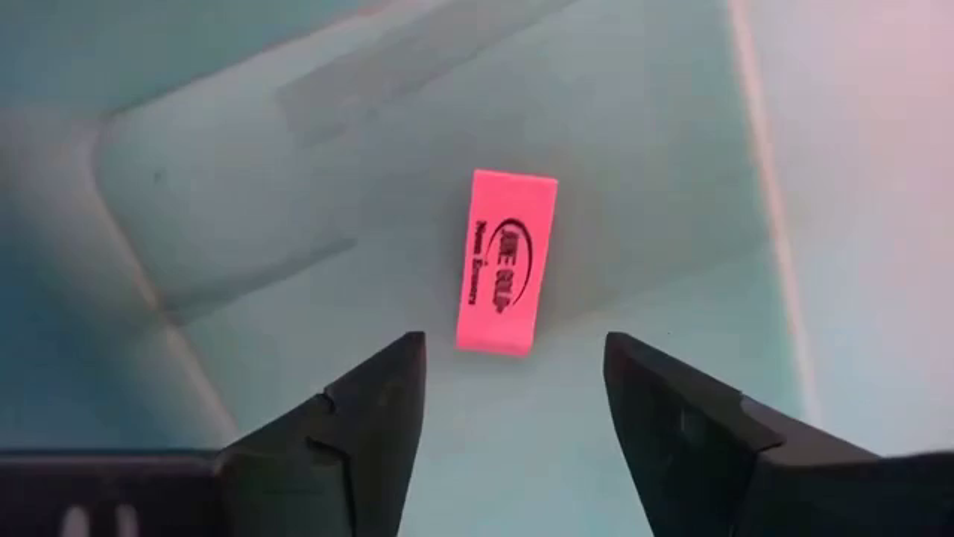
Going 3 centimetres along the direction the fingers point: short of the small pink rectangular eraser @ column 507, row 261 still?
no
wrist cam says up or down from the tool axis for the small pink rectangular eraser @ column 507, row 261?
up
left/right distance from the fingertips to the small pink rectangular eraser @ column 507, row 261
left: 0.3 centimetres
